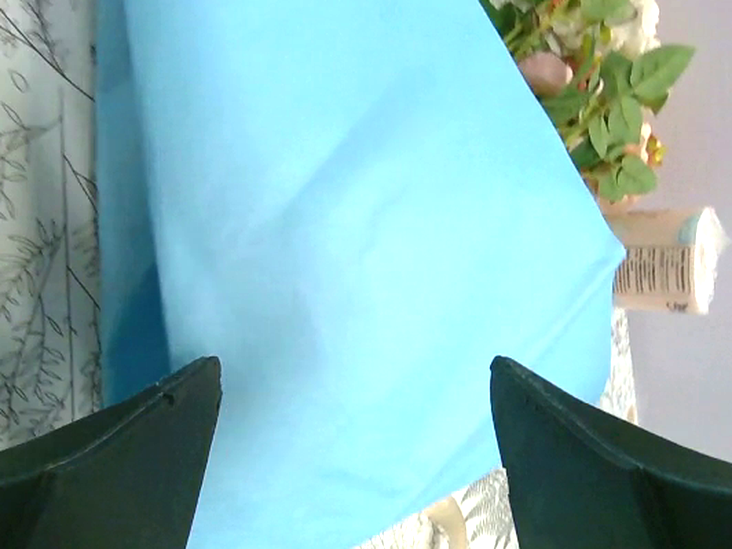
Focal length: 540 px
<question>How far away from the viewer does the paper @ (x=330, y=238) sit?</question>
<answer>18.6 cm or so.</answer>
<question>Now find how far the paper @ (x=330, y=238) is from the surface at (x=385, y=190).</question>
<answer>3.1 cm</answer>
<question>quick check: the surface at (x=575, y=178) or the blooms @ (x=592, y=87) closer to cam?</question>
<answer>That's the surface at (x=575, y=178).</answer>
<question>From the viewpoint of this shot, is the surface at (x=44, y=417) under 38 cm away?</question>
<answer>yes</answer>
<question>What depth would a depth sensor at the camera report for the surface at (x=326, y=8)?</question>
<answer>Its depth is about 19.8 cm.</answer>
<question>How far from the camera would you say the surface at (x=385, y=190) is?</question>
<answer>The surface at (x=385, y=190) sits about 20.2 cm away.</answer>
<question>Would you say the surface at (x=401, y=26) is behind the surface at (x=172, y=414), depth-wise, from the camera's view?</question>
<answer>yes</answer>
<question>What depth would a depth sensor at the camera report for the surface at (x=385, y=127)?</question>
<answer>I'd say 20.6 cm.</answer>
